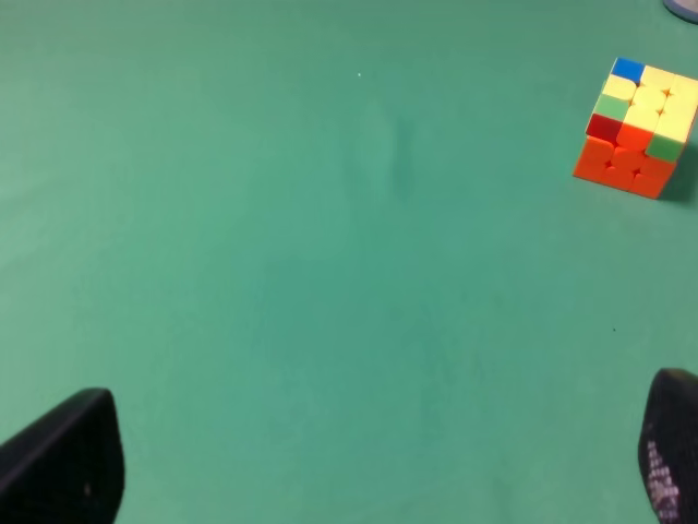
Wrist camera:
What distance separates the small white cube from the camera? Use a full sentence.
I'd need a view that shows the small white cube, and this one doesn't.
How far into the scene is the point at 464,201, counting from the camera? Tell me briefly.
I'd estimate 16.7 inches.
